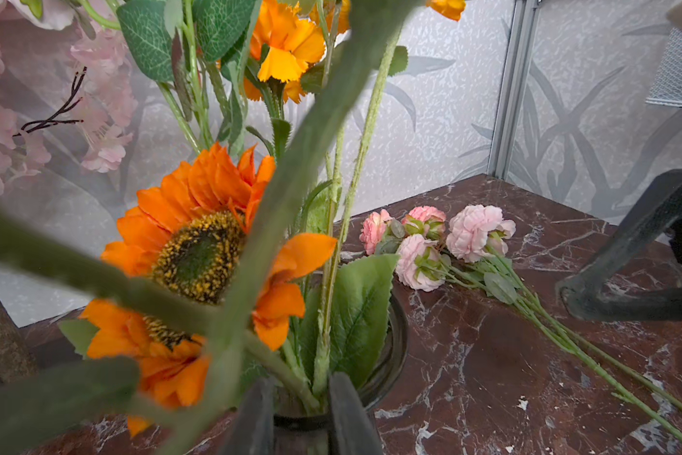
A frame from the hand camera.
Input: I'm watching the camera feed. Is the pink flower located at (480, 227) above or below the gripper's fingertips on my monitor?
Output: Above
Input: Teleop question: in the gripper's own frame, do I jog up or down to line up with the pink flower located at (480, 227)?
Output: Down
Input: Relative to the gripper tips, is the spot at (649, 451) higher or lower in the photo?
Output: Lower
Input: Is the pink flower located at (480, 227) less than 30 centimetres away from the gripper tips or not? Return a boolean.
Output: False
